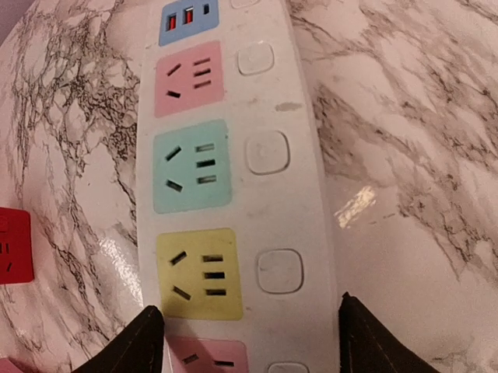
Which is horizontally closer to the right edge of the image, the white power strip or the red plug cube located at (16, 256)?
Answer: the white power strip
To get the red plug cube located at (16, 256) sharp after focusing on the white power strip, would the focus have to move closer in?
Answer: no
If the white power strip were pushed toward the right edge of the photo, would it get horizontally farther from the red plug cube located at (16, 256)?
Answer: yes
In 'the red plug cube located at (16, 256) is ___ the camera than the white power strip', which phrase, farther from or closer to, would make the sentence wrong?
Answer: closer to
